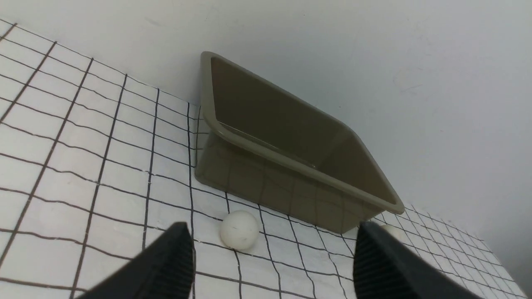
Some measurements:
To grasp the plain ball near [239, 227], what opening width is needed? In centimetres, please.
4.0cm
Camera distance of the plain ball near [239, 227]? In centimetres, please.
38.1cm
